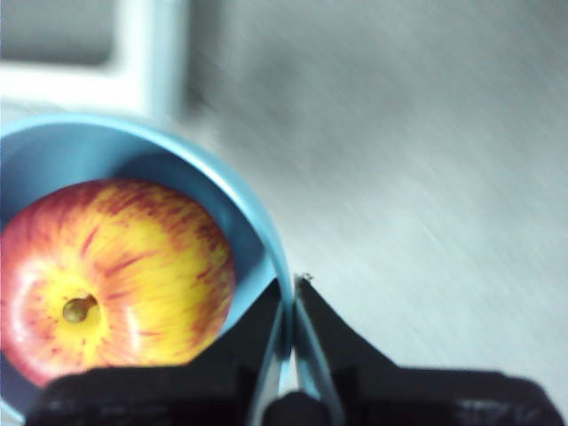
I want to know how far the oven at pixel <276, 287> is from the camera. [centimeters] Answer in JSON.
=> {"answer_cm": null}
